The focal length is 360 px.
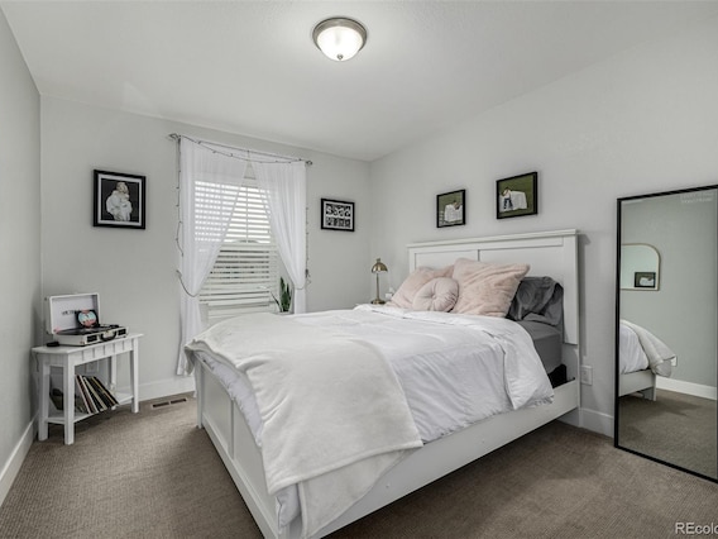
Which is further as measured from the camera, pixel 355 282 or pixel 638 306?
pixel 355 282

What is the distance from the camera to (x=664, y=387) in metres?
2.18

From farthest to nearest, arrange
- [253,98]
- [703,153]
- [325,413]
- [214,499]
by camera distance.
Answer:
[253,98]
[703,153]
[214,499]
[325,413]

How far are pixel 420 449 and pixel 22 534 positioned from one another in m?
1.74

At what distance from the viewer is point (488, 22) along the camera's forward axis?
6.76 feet

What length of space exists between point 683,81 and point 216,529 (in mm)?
3434

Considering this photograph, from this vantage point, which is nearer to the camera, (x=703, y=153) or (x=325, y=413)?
(x=325, y=413)

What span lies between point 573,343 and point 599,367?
218mm

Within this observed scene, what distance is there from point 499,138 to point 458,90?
0.59m

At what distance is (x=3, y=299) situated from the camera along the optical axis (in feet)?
6.00

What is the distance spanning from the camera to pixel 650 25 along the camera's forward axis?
7.03 ft

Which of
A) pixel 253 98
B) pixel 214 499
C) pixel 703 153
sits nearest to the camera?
pixel 214 499

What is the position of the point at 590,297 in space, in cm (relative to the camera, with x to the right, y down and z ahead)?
(164, 20, 257)

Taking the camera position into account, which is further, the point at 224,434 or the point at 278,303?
the point at 278,303

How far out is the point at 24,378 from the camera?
7.31ft

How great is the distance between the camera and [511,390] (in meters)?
1.97

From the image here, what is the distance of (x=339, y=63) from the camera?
2.43 m

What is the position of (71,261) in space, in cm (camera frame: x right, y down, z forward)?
(-234, -7, 287)

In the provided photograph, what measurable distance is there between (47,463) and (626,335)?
3.61m

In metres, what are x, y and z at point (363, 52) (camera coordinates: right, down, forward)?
(0.03, -1.39, 2.30)

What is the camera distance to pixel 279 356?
1485 millimetres

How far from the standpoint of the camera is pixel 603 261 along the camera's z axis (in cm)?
249

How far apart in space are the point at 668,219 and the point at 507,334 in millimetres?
1182
